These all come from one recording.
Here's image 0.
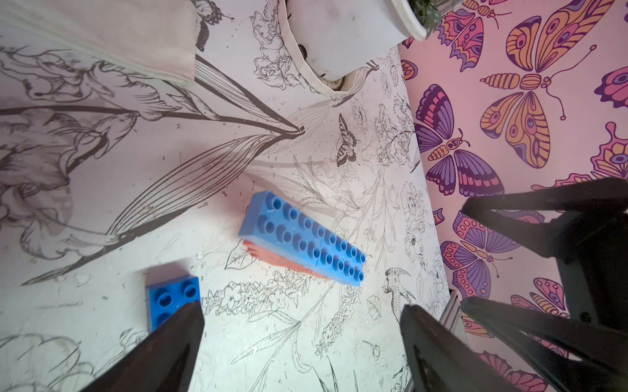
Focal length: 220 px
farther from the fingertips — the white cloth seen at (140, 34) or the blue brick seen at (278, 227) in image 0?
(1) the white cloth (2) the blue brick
1
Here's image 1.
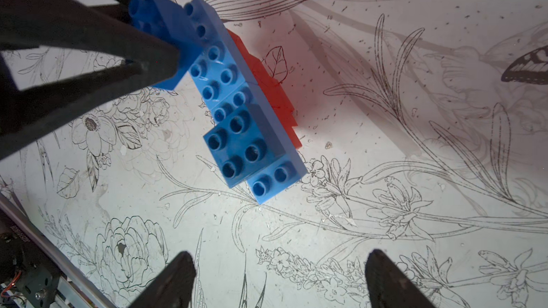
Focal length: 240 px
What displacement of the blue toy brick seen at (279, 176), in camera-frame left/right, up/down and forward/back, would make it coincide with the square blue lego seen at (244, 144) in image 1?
left: 0.7 inches, then up: 0.7 inches, then back: 0.3 inches
